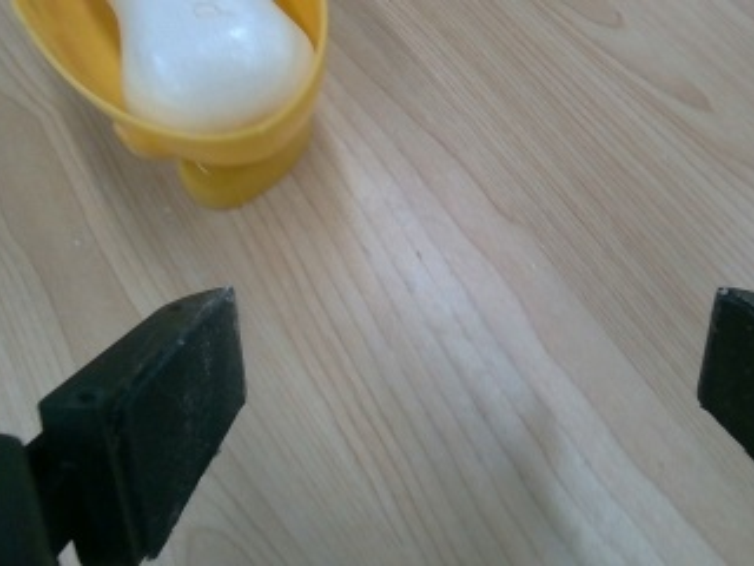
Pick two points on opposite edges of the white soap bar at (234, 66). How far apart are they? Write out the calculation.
Real span ≈ 4.6 cm
Edges: (123, 66), (309, 66)
Span in the image = 309 - 123 = 186 px
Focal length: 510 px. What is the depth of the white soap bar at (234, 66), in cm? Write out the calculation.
Distance from the camera = focal length · real span / span in the image = 510 · 4.6 / 186 = 12.6 cm
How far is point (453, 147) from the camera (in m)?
0.184
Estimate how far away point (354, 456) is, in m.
0.145
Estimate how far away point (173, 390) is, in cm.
7.1
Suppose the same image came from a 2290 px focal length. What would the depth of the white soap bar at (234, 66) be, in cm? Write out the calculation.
Distance from the camera = focal length · real span / span in the image = 2290 · 4.6 / 186 = 56.6 cm
